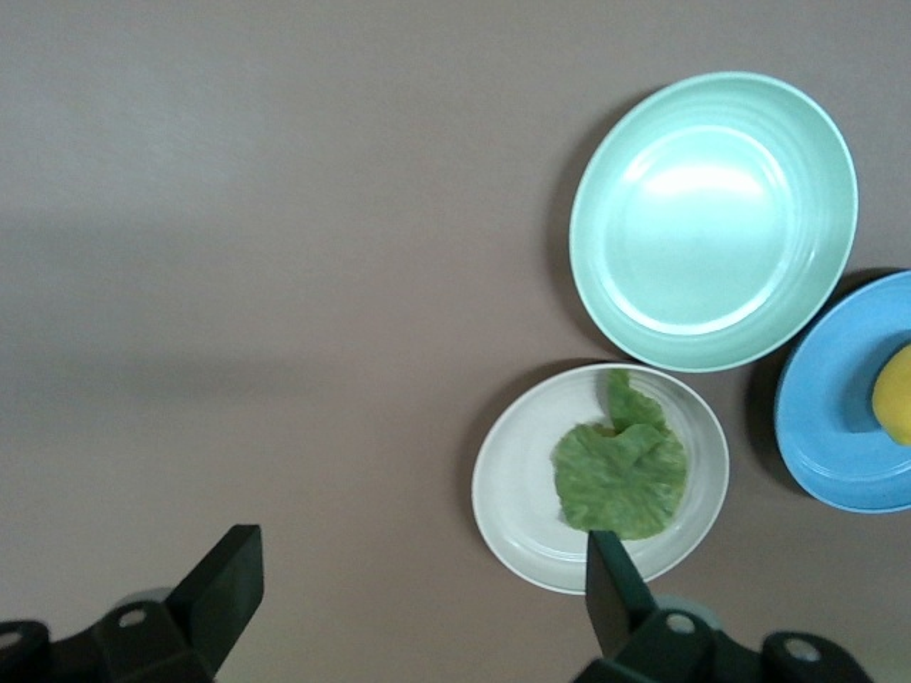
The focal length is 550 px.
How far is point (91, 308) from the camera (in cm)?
38.2
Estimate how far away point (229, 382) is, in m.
0.403
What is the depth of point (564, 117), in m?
0.368
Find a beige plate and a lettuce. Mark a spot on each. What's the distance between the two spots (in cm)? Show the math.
Beige plate: pixel (520, 491), depth ≈ 44.0 cm
Lettuce: pixel (622, 475), depth ≈ 43.0 cm
Difference across the image ≈ 8.0 cm
Depth difference = 44.0 - 43.0 = 1.0 cm
Distance = sqrt(difference across the image^2 + depth difference^2) = sqrt(8.0^2 + 1.0^2) = 8.1 cm
